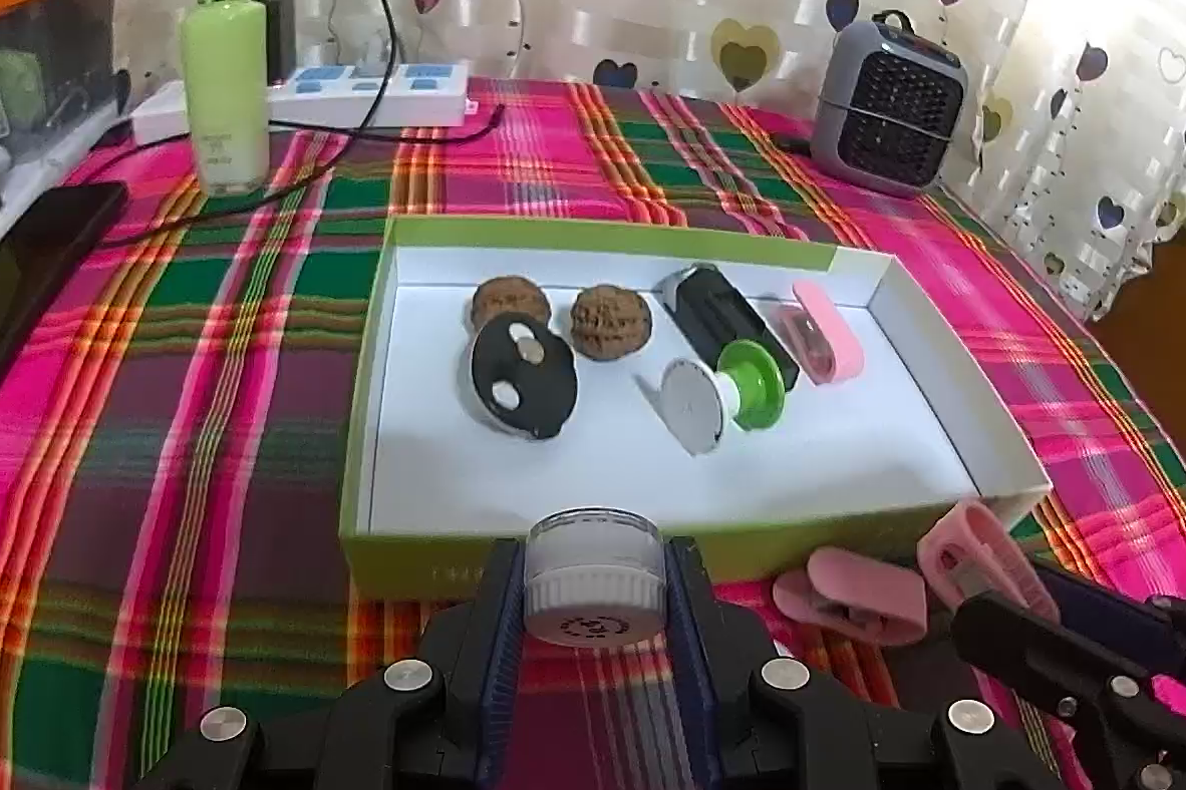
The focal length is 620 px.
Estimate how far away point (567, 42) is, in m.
0.485
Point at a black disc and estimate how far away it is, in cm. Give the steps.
Location: (521, 377)
Endpoints: (471, 344), (574, 404)
Size in pixels = √((574 - 471)² + (404 - 344)²) = 119 px
Physical size ≈ 4.0 cm
Distance = focal length · physical size / size in pixels = 620 · 4.0 / 119 = 20.8 cm
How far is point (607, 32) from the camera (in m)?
0.483
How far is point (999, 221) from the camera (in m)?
0.668
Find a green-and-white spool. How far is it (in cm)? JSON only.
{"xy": [729, 395], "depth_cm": 20.2}
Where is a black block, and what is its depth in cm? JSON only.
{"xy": [724, 315], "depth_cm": 23.9}
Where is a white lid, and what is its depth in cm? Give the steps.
Location: (591, 570)
Endpoints: (524, 579), (665, 579)
Size in pixels = 665 - 524 = 141 px
Physical size ≈ 2.5 cm
Distance = focal length · physical size / size in pixels = 620 · 2.5 / 141 = 11.0 cm
